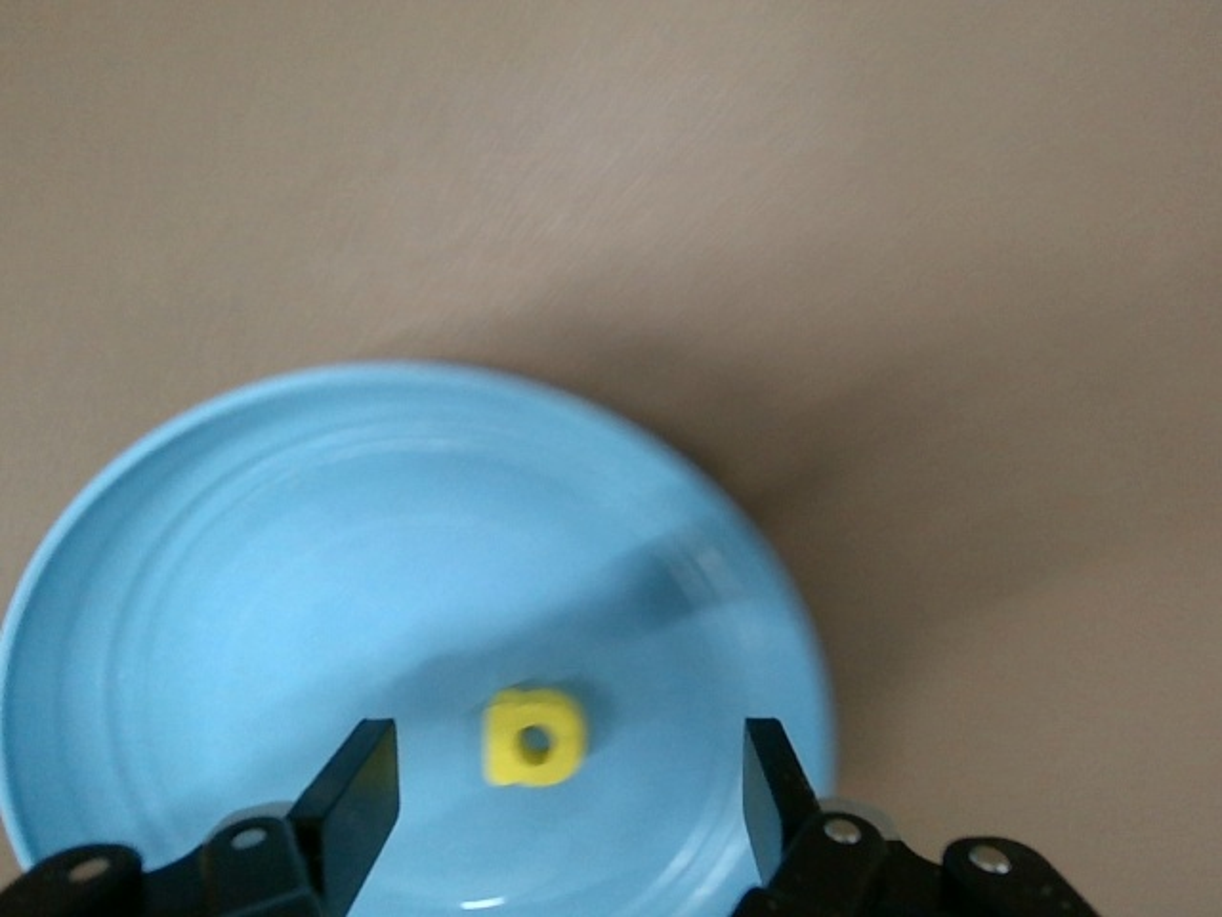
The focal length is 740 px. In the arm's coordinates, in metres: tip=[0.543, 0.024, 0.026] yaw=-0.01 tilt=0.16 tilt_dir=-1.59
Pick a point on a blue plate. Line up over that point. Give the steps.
Blue plate: pixel (337, 545)
Going straight down, the gripper lands at: (576, 688)
Error right in the picture ~ -0.057 m
Error up in the picture ~ 0.039 m
Picture right, in the arm's axes = (cos(yaw), sin(yaw)) = (cos(-0.01), sin(-0.01)) = (1.000, -0.010)
Picture up, in the arm's axes = (-sin(yaw), cos(yaw)) = (0.010, 1.000)
Move = error right * picture right + error up * picture up = -0.057 * (1.000, -0.010) + 0.039 * (0.010, 1.000) = (-0.057, 0.040) m
Target = tip + move = (0.543, 0.024) + (-0.057, 0.040) = (0.486, 0.064) m
Distance to move = sqrt((-0.057)**2 + 0.040**2) = 0.070 m
Already lined up (within 0.02 m)? 0.070 >= 0.02, so no
